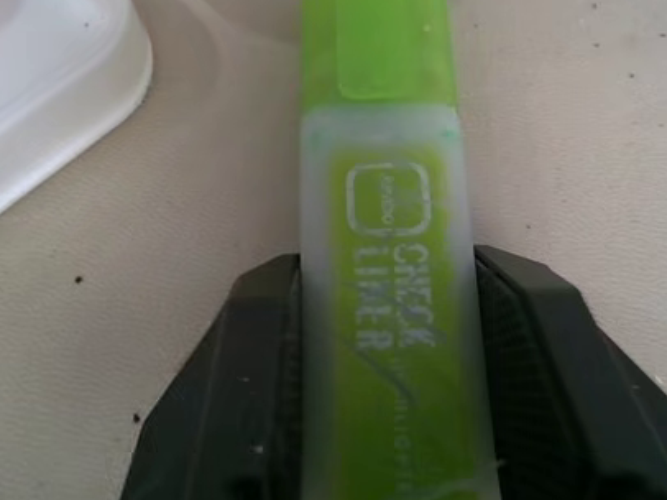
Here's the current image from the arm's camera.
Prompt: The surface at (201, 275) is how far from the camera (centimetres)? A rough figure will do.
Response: 10 cm or so.

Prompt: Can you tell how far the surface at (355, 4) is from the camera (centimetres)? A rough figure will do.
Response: I'd say 10 cm.

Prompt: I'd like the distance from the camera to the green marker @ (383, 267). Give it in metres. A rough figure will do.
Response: That's 0.08 m.

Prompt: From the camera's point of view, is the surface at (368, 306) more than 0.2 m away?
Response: No

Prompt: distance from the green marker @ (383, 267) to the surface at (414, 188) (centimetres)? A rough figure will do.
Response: roughly 1 cm

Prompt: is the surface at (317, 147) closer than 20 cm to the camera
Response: Yes

